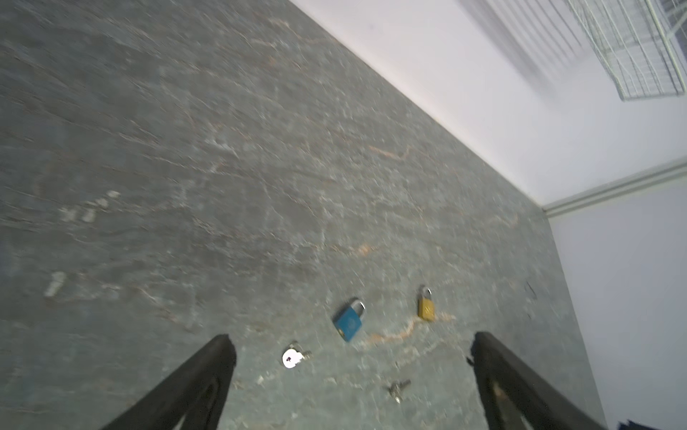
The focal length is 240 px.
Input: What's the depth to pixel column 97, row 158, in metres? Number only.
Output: 0.202
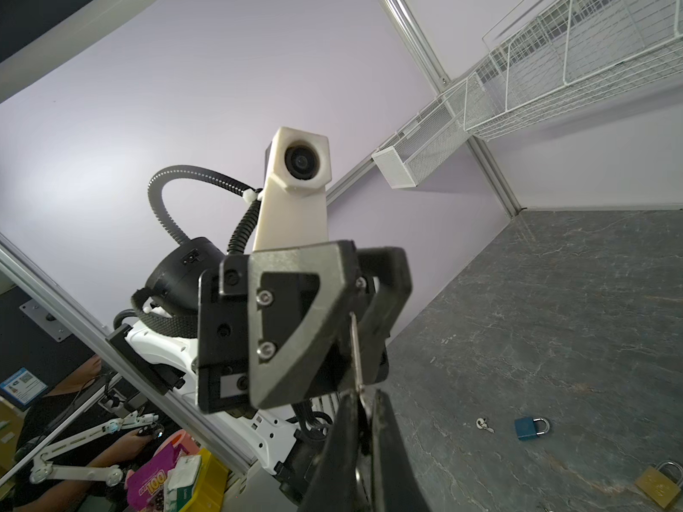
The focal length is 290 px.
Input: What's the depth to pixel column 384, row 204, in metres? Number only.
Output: 0.785
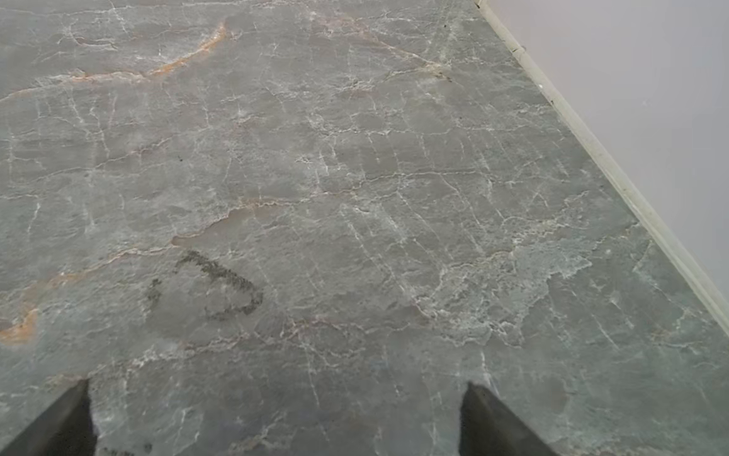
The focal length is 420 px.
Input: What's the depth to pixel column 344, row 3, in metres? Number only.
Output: 0.333
